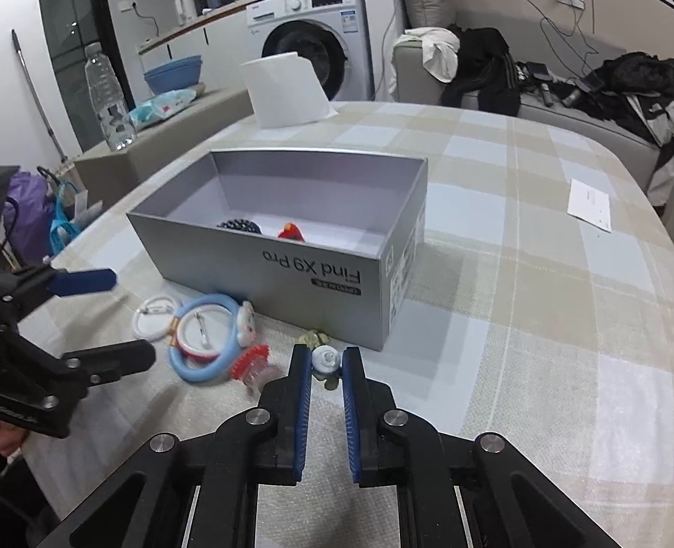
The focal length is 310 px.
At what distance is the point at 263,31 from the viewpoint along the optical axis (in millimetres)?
1172

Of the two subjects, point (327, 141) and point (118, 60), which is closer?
point (327, 141)

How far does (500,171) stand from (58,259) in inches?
20.94

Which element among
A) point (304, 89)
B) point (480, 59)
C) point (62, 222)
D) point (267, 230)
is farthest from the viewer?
point (480, 59)

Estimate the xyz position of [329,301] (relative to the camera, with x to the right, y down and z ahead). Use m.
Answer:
(-0.003, 0.013, 0.146)

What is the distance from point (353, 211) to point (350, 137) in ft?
0.698

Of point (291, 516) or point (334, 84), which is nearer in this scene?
point (291, 516)

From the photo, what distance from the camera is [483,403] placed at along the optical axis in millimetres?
131

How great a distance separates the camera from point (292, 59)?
0.413m

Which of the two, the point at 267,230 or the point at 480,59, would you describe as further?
the point at 480,59

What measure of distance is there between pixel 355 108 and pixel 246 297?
452mm

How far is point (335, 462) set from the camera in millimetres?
121

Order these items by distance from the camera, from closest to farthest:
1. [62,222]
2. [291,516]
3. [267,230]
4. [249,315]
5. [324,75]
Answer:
[291,516] < [249,315] < [267,230] < [62,222] < [324,75]

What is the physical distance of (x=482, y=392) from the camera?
135 mm

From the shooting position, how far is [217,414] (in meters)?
0.141

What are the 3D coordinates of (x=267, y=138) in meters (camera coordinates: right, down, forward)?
(-0.103, -0.202, 0.432)

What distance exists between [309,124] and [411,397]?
446 millimetres

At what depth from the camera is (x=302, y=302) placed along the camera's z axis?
0.515ft

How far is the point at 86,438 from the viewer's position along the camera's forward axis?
12.6 cm

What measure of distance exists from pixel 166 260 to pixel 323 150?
0.134m

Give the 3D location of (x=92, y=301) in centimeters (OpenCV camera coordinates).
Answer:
(-21.6, 2.4, 21.6)

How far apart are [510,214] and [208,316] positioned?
244 mm

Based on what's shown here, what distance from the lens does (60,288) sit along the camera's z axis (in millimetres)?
159
